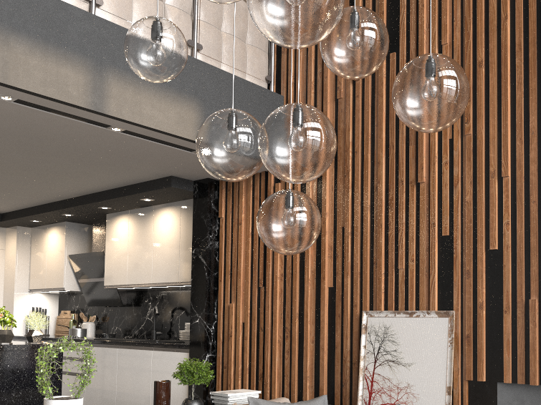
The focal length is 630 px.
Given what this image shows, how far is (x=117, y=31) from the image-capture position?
4.24m

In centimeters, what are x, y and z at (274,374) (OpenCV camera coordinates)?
(3, 140, 498)

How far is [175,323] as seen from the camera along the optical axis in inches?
264

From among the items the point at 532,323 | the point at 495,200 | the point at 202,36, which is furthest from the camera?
the point at 202,36

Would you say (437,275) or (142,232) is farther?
(142,232)

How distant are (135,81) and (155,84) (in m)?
0.16

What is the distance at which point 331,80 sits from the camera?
16.7ft

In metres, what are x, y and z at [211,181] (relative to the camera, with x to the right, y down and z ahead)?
(-0.53, -0.18, 5.73)

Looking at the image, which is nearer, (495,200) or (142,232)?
(495,200)

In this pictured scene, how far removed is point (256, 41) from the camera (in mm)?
5339

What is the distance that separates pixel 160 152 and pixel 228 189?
945 millimetres

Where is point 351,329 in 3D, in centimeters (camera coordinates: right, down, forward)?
(60, 94, 457)

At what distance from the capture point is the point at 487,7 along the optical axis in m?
4.26

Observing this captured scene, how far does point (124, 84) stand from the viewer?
422 cm

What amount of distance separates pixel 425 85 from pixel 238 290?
3.74 metres

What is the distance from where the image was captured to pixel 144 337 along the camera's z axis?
704cm

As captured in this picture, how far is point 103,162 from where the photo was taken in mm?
5292

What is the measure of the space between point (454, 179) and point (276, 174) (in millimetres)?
2578

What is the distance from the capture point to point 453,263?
410 centimetres

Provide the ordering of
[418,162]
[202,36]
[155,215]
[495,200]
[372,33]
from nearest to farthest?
1. [372,33]
2. [495,200]
3. [418,162]
4. [202,36]
5. [155,215]

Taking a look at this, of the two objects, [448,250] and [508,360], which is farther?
[448,250]

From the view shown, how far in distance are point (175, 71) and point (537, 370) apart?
2833mm

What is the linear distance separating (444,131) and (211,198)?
7.42 ft
